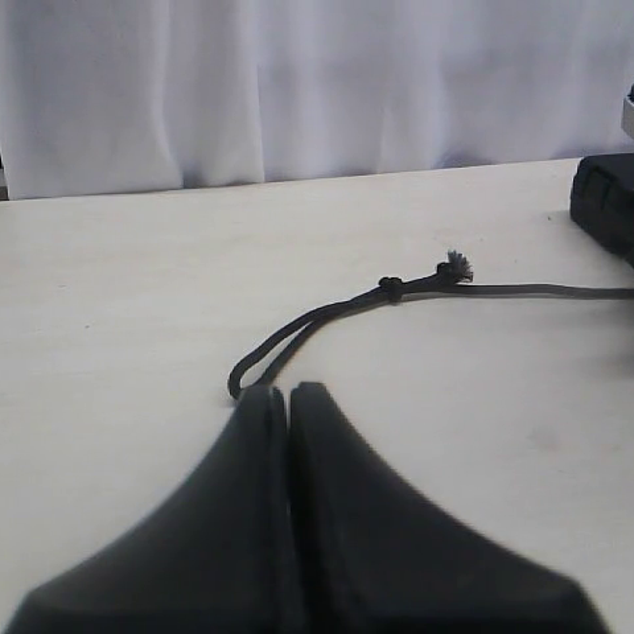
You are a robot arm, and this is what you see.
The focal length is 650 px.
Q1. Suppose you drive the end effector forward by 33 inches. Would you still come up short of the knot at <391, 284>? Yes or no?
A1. no

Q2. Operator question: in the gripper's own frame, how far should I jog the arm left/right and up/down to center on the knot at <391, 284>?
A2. 8.2 centimeters right / 9.9 centimeters down

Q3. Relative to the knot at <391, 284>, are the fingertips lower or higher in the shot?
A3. lower

